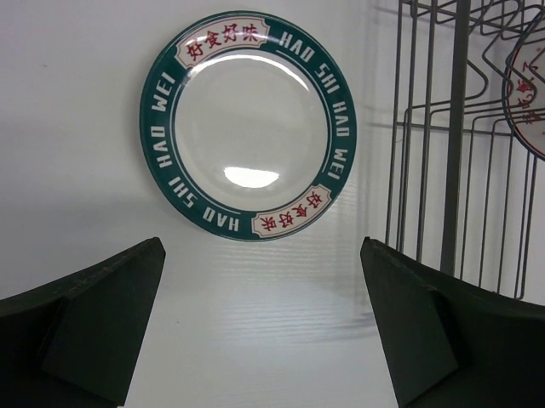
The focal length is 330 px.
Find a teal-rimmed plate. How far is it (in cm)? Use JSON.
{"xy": [249, 123], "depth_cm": 27.5}
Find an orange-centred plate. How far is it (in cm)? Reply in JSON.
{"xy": [526, 93], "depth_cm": 33.9}
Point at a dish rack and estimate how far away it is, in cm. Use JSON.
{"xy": [459, 145], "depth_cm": 21.6}
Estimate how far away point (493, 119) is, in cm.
37.4
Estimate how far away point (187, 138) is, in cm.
25.9
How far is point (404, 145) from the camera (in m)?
0.334
